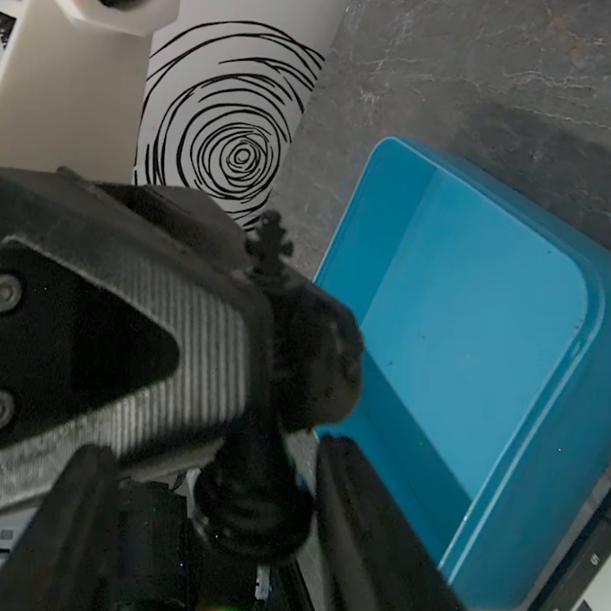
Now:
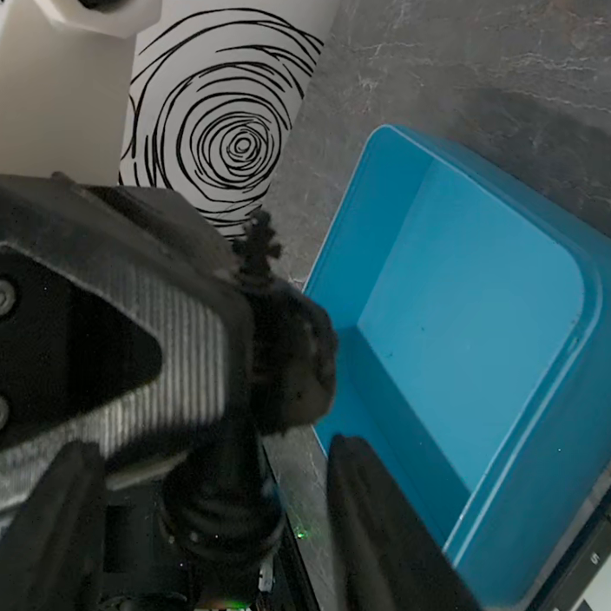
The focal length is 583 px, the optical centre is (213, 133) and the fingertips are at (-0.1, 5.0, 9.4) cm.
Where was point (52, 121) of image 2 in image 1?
[70, 118]
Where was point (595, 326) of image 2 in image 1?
[597, 333]
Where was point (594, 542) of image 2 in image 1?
[594, 543]
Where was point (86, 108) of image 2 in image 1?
[103, 106]
